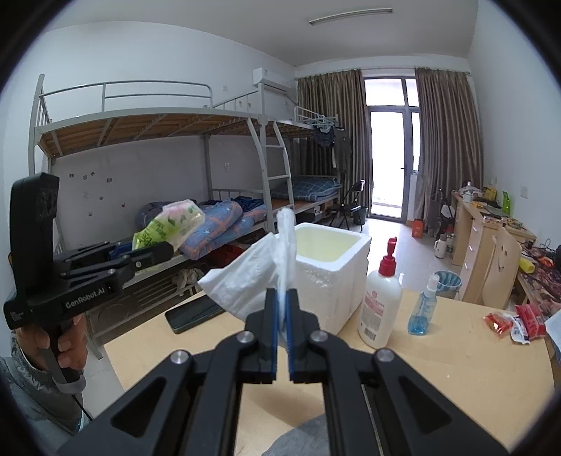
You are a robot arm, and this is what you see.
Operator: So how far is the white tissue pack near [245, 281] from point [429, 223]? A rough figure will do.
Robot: 3.4 metres.
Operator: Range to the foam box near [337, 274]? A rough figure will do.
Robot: 0.3 metres.
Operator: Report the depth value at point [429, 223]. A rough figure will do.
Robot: 2.7 metres.
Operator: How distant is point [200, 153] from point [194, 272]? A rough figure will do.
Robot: 1.5 metres.
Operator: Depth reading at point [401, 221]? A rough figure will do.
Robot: 3.3 metres.
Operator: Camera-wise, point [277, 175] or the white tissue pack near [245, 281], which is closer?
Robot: The white tissue pack near [245, 281].
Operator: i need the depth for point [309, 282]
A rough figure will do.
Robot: 0.3 metres.
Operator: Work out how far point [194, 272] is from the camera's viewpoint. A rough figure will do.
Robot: 1.7 metres.
